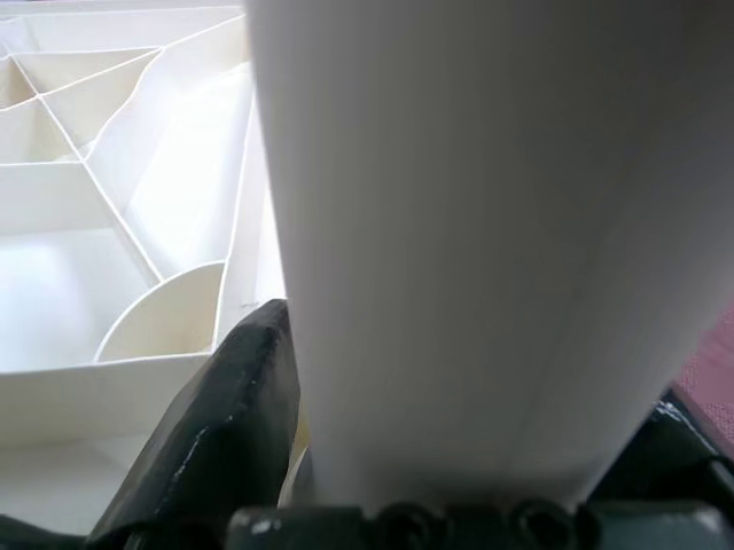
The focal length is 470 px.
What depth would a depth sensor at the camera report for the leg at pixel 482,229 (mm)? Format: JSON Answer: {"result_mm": 50}
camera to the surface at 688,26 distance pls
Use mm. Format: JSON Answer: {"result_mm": 39}
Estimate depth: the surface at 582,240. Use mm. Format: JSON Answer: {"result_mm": 50}
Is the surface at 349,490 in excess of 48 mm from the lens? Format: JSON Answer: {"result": true}
